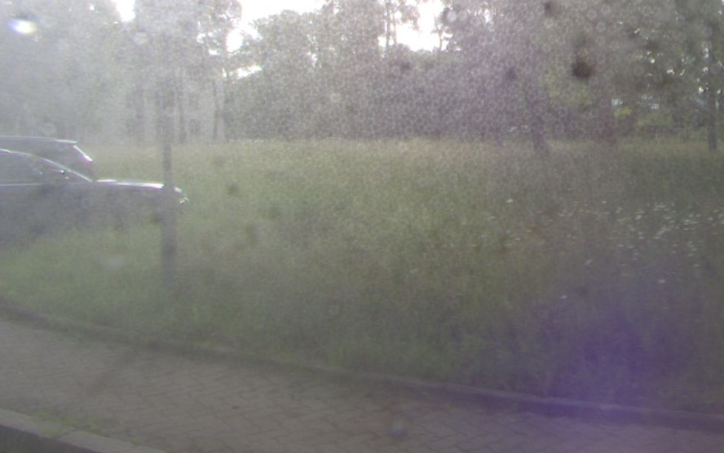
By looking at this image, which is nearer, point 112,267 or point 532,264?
point 532,264

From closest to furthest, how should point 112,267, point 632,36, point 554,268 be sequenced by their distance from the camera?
point 554,268 → point 112,267 → point 632,36

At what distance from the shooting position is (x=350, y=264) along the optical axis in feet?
21.0

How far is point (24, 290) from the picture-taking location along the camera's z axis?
8.03 meters

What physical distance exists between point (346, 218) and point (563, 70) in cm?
2867

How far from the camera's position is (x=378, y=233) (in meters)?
6.85

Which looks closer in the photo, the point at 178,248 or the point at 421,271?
the point at 421,271

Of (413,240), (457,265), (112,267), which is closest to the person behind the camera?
(457,265)

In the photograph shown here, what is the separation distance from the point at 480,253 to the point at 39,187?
738cm

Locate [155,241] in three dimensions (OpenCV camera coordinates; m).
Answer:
(-2.00, 0.12, 8.61)

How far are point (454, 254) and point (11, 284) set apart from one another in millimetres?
4401

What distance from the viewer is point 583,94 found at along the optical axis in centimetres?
3602

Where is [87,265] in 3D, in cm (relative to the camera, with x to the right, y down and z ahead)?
(-243, 31, 799)

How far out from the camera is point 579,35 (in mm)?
36571

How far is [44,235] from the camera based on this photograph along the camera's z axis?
1014cm

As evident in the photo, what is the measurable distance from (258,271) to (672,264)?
3204mm

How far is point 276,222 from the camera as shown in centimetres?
831

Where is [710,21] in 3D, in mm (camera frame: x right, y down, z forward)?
(9785, -5502, 20872)

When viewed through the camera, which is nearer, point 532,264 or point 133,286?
point 532,264

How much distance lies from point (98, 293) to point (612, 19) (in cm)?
3185

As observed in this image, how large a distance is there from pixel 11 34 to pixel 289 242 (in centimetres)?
6341

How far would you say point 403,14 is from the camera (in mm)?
71396

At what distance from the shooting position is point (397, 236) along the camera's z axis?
6.59 m
